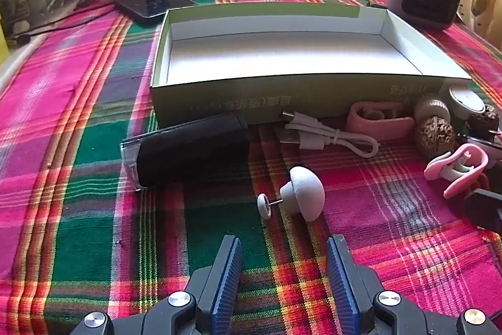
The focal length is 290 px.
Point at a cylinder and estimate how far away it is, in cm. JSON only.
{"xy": [190, 151], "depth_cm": 13.5}
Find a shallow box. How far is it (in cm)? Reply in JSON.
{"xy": [307, 85], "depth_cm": 16.5}
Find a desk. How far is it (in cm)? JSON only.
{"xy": [49, 227], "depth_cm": 11.9}
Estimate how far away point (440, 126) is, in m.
0.167
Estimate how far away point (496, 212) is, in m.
0.108
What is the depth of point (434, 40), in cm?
33.5
